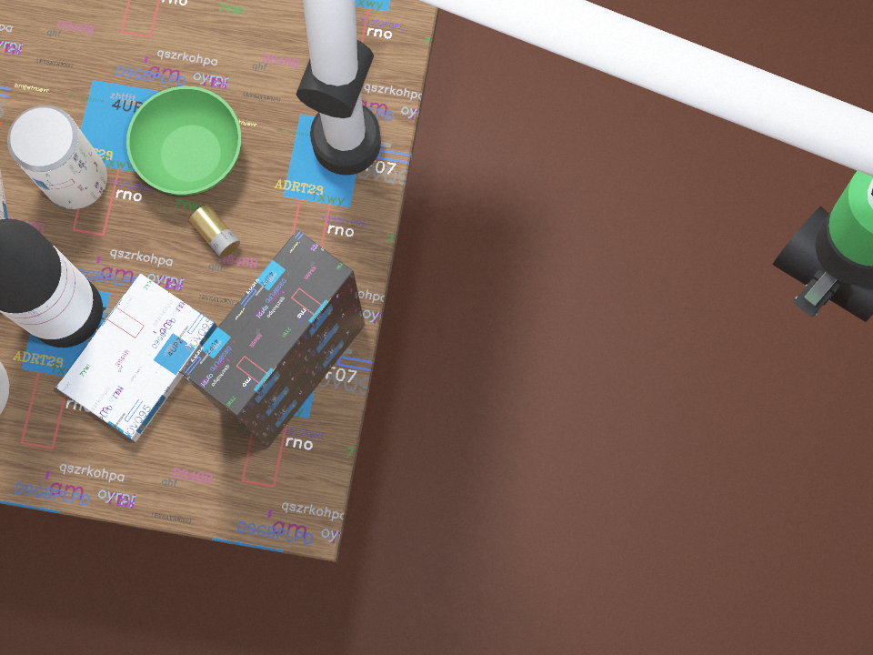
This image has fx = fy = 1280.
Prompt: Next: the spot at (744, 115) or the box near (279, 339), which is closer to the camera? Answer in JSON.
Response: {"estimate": "spot at (744, 115)"}

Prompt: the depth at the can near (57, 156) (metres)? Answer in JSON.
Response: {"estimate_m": 1.19}

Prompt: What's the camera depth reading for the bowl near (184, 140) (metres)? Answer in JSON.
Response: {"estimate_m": 1.32}

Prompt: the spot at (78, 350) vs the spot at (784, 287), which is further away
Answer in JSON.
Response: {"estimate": "spot at (784, 287)"}

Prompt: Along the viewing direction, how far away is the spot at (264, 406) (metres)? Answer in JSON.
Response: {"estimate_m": 1.12}

